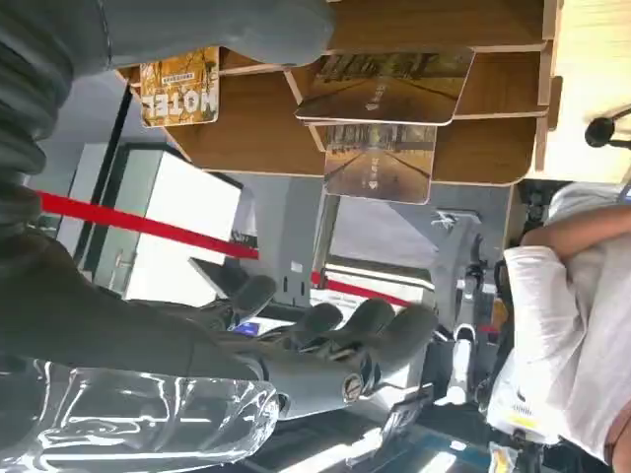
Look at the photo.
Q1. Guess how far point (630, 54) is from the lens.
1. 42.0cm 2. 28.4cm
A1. 2.

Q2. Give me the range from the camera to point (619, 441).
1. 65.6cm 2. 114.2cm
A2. 1.

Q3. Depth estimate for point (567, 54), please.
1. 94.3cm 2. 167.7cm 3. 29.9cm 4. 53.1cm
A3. 3.

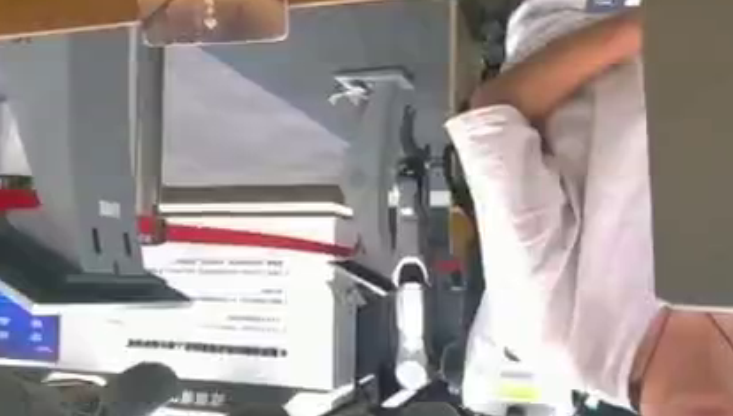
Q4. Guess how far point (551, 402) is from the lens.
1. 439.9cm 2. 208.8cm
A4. 2.

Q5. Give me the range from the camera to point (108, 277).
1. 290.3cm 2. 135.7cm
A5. 2.

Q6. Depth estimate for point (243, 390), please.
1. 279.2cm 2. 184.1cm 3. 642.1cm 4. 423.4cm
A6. 3.

